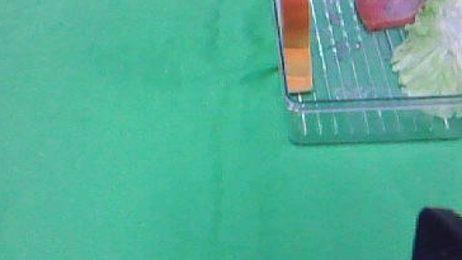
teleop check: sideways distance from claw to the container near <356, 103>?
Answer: right by 107mm
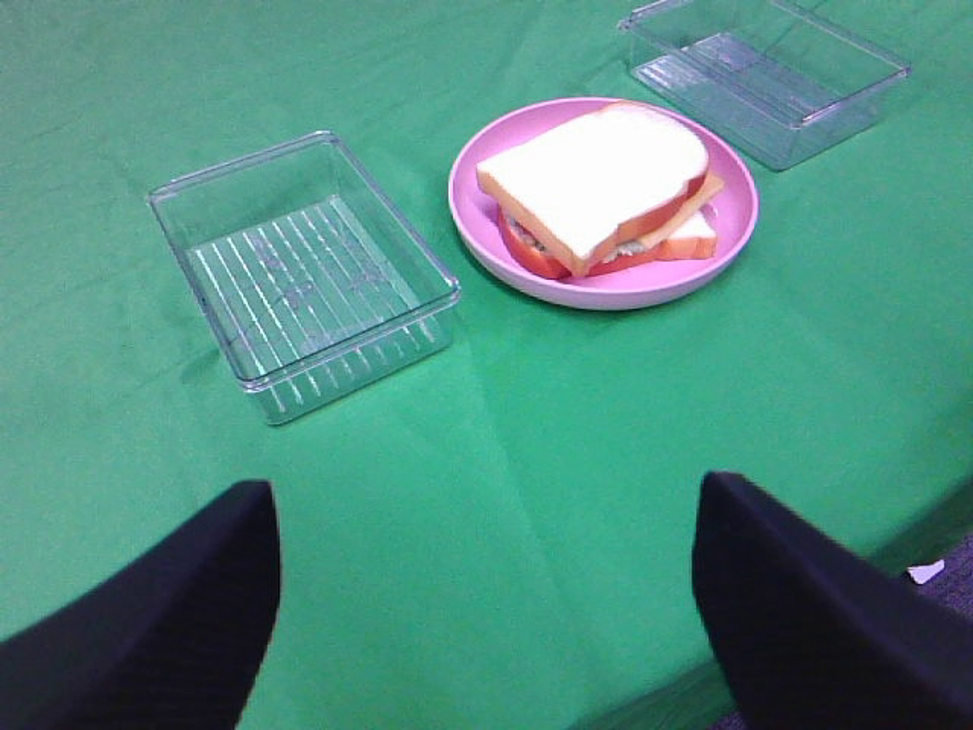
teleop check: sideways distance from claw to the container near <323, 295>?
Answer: left by 100mm
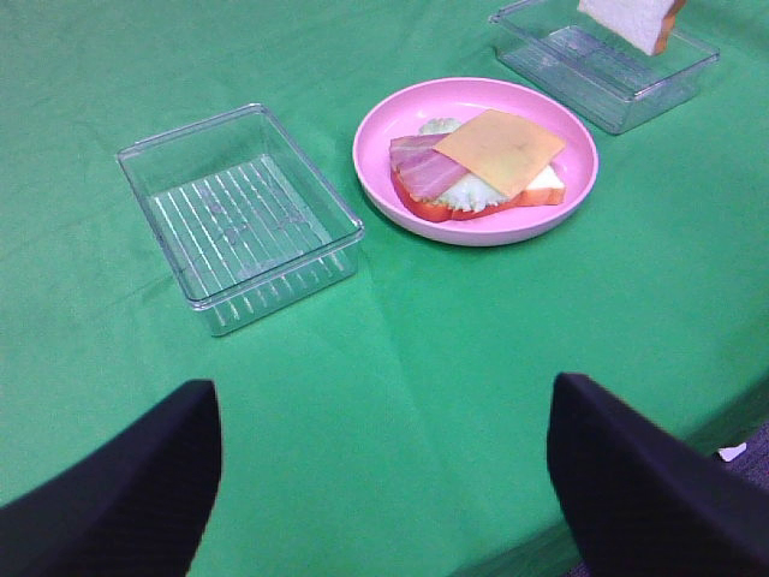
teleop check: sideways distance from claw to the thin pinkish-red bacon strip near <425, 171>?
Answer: right by 43mm
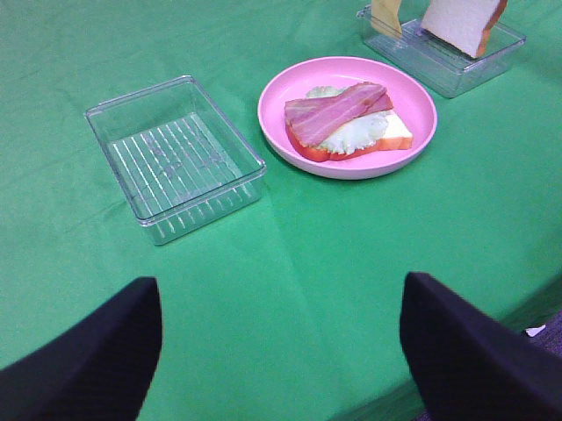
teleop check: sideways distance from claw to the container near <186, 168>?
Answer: left by 101mm
